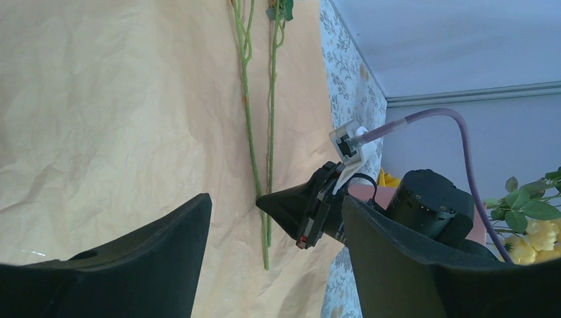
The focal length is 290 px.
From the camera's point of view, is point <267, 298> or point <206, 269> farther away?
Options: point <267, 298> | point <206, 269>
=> point <267, 298>
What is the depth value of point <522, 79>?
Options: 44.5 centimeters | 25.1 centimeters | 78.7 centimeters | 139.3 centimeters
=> 78.7 centimeters
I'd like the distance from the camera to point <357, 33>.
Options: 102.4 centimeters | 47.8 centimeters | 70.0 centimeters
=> 70.0 centimeters
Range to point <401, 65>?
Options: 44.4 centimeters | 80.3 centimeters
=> 80.3 centimeters
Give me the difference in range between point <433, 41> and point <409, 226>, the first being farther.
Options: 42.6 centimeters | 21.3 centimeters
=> 42.6 centimeters
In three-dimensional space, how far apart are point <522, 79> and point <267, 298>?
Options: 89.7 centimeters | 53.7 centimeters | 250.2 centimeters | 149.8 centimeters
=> 89.7 centimeters
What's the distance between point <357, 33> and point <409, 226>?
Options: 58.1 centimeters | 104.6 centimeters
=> 58.1 centimeters
